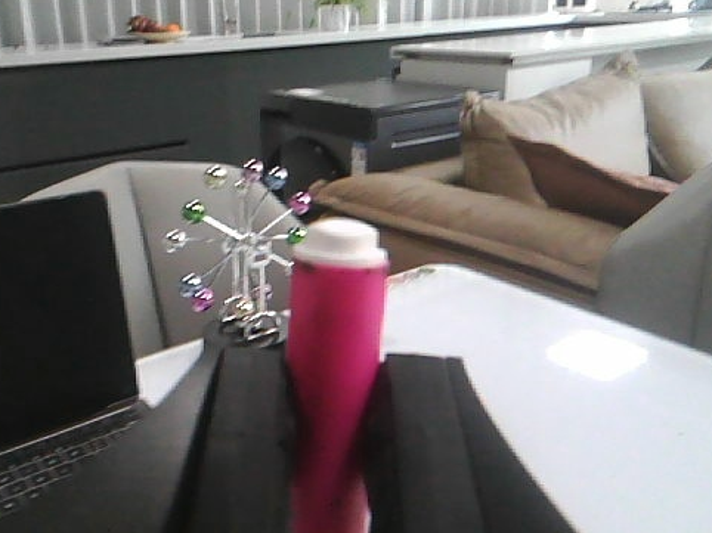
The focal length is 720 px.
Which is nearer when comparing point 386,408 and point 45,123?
point 386,408

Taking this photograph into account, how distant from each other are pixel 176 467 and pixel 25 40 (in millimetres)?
3752

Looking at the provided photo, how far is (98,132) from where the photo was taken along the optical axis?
3.087 meters

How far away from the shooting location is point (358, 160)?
77.71 inches

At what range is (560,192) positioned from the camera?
151.0cm

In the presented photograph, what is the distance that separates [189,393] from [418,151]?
199.4 cm

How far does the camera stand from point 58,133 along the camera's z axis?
299.0 cm

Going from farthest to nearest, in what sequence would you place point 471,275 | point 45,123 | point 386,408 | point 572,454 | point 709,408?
point 45,123 → point 471,275 → point 709,408 → point 572,454 → point 386,408

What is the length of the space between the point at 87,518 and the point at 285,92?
2.276 meters

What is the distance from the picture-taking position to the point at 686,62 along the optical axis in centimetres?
279.3

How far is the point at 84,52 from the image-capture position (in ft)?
9.812

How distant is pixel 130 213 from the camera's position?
0.980m

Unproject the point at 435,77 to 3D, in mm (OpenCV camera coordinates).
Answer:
(268, -642, 2451)

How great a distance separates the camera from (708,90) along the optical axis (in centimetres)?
247.3

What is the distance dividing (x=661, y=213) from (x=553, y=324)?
0.313m

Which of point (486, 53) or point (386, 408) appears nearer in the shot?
point (386, 408)

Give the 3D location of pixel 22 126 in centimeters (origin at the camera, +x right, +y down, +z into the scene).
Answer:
(-135.3, -57.0, 290.2)

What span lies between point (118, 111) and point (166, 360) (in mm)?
2592

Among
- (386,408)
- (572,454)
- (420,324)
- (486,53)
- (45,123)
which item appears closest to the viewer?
(386,408)

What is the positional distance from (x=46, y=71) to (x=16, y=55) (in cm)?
12.1

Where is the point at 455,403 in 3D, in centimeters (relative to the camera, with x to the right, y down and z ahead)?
(1.3, 1.8, 9.9)

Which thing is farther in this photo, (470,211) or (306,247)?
(470,211)

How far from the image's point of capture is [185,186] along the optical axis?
0.986 meters
